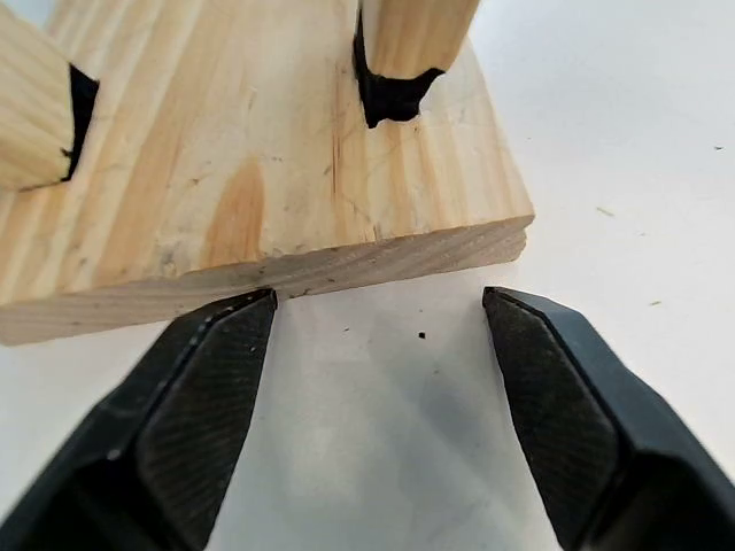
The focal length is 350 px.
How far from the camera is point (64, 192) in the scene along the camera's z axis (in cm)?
10.3

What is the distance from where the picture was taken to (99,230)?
0.097m

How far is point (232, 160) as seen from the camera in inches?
4.00

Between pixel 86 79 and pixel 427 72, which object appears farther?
pixel 86 79

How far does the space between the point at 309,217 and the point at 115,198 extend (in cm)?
5.9

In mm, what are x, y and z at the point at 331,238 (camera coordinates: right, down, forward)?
(-11, -12, 88)

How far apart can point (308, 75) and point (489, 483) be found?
12.8 centimetres

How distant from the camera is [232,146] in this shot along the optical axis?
104 millimetres

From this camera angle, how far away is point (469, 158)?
9.2cm

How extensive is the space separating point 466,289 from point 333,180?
0.164 ft

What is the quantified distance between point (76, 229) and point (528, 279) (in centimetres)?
12.9

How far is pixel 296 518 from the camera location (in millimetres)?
88

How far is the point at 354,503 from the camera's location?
0.087m

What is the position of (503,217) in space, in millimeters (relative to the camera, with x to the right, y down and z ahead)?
(31, -16, 85)

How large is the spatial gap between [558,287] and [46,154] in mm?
151

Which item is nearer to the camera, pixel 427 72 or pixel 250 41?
pixel 427 72

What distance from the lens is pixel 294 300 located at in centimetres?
10.9

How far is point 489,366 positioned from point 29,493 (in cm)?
9.5

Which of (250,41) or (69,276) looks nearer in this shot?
(69,276)

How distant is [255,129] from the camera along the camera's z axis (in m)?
0.105

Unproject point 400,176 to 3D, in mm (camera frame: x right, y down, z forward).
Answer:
(6, -29, 92)
